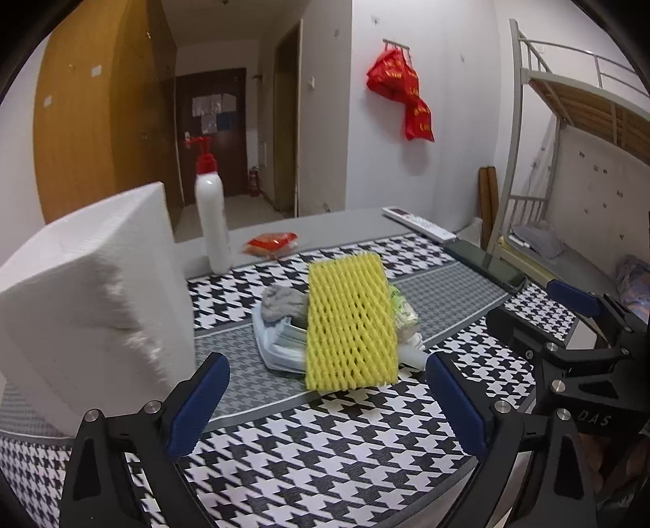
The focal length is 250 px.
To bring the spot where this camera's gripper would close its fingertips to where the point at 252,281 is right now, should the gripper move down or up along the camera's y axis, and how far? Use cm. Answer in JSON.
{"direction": "up", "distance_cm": 3.7}

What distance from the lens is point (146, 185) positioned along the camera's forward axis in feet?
4.612

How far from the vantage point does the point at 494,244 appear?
120.7 cm

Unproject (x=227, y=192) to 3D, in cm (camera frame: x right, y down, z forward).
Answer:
(-150.9, -136.5, 341.0)

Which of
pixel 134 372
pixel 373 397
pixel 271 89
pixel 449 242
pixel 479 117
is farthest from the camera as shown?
pixel 271 89

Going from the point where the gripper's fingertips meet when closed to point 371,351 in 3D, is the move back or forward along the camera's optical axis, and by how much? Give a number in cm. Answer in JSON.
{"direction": "forward", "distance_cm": 4.6}

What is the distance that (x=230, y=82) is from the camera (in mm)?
2493

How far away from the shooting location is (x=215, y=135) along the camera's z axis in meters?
2.868

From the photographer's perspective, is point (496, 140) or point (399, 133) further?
point (496, 140)

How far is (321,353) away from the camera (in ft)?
0.621

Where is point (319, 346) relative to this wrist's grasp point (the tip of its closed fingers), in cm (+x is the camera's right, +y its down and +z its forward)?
(-0.5, 1.6, 6.2)

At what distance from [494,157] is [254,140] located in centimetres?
314.3

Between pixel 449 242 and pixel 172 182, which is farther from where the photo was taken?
pixel 172 182

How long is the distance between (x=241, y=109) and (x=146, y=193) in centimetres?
374.7

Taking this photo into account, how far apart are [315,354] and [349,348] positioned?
1.08 inches

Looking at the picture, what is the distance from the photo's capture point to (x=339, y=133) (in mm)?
1251

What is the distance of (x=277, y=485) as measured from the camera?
0.426 ft

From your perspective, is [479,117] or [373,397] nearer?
[373,397]

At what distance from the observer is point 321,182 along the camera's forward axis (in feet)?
5.300

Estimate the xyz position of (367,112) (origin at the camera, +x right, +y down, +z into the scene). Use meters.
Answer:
(0.227, -0.940, 1.138)

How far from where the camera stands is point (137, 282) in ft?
0.370

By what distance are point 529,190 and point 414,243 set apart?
81.15 inches

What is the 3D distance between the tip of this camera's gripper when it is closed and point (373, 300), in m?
0.078

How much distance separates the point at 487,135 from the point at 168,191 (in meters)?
3.227

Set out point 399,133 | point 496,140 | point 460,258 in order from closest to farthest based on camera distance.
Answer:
point 460,258
point 399,133
point 496,140

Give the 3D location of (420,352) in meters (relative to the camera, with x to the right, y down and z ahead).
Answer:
(0.087, 0.065, 0.216)

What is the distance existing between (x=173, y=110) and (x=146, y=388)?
3891mm
